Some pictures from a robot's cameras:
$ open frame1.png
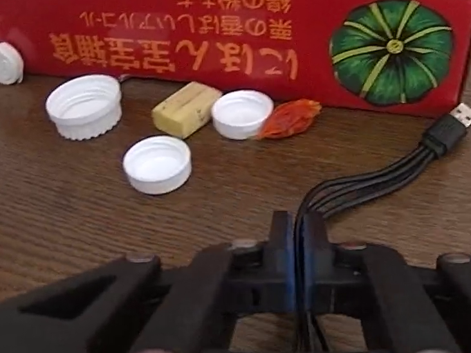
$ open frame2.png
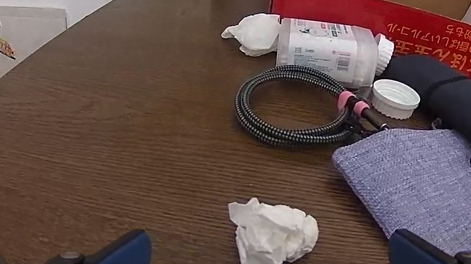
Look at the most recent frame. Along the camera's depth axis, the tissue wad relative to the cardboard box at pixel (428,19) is closer.
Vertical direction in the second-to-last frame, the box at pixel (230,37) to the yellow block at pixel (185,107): down.
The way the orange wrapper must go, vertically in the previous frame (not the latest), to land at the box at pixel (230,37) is up.
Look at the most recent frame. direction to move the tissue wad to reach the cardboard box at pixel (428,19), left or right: right
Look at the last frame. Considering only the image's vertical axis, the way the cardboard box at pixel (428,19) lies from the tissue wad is up.
